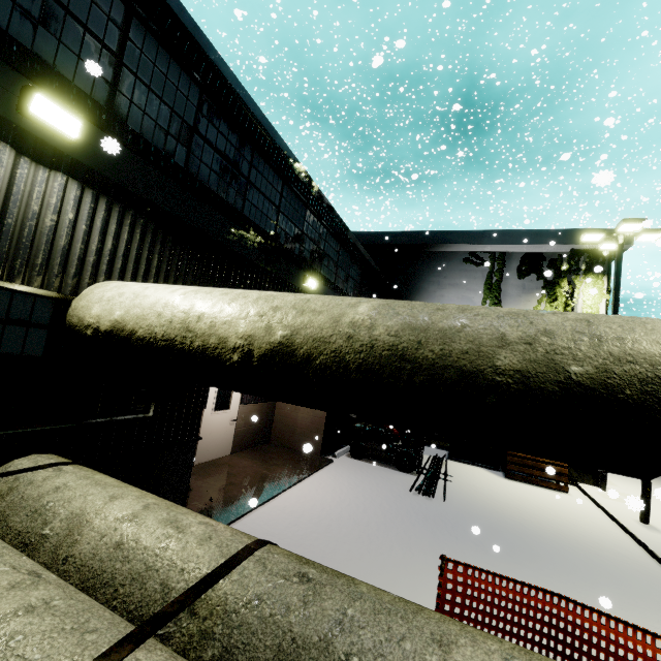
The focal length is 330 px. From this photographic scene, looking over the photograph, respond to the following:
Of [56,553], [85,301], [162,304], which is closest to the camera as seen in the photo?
[56,553]

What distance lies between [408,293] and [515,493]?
34.7 feet

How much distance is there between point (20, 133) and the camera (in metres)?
3.22

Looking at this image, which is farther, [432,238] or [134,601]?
[432,238]

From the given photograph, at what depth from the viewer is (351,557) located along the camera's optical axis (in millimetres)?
5707

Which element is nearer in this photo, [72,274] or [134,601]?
[134,601]

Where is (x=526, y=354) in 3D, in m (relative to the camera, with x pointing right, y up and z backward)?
(1.22, -0.15, -2.05)

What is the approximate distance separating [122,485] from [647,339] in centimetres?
418

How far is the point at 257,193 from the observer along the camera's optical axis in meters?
6.92

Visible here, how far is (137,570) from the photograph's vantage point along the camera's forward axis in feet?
7.32

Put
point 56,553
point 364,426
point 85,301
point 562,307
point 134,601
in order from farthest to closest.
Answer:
1. point 562,307
2. point 364,426
3. point 85,301
4. point 56,553
5. point 134,601

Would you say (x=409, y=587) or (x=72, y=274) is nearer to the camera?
(x=72, y=274)

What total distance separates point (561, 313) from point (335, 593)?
236cm

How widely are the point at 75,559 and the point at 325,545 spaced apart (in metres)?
4.55

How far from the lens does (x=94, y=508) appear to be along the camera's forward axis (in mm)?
2686

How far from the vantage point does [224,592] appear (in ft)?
6.74

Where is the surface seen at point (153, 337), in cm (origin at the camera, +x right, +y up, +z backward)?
(-174, -7, -325)

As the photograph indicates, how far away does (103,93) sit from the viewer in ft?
13.1

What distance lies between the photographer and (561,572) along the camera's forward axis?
6254mm

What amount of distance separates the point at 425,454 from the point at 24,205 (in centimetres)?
1440

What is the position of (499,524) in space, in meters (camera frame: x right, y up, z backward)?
(4.12, -4.72, -8.05)

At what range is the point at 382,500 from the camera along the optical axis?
27.6ft

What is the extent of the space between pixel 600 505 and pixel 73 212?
48.7 feet
